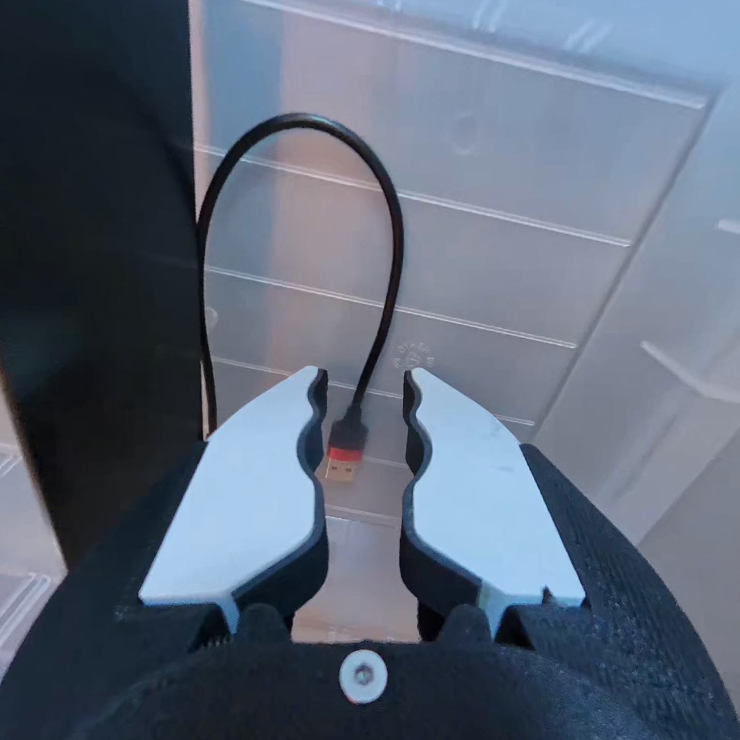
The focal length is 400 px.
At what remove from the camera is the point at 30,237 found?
6.6 centimetres

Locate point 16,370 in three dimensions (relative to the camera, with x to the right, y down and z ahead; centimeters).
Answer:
(-5.9, 0.1, 6.7)

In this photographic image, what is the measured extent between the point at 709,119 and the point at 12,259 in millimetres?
159

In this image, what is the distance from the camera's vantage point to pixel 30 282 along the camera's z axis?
0.067m

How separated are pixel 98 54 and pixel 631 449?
15.2cm

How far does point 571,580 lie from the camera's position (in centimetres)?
6.3

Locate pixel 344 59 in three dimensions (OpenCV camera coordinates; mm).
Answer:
(-7, -79, 110)

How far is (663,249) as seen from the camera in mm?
119

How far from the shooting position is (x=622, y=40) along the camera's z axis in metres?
0.106

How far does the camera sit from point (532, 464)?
0.087 m

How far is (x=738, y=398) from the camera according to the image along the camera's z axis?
9.4cm

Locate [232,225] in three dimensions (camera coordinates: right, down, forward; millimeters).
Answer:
(-43, -44, 131)

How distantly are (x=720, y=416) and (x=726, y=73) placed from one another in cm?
8.6

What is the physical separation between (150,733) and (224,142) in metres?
0.132

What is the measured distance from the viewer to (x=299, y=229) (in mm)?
130

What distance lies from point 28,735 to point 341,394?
122 mm

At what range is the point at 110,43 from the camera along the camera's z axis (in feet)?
0.260

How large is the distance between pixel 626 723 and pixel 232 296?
0.463ft
